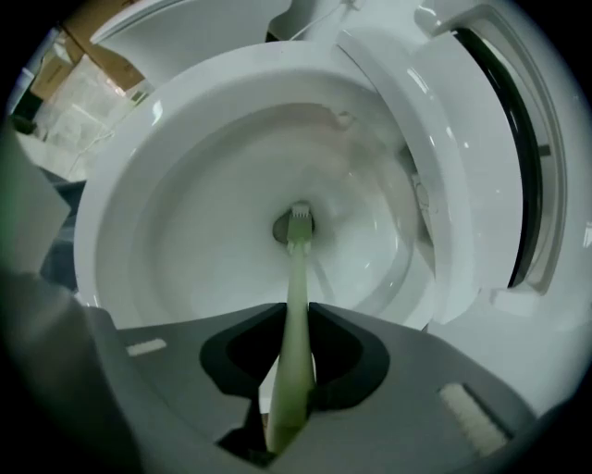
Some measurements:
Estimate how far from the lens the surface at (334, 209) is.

26.5 centimeters

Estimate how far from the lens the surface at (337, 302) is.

21.4 centimeters

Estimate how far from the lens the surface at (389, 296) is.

17.2 centimeters

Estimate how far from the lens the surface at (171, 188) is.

10.8 centimeters

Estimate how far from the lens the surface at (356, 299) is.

20.8 centimeters

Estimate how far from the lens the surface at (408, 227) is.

18.1 centimeters

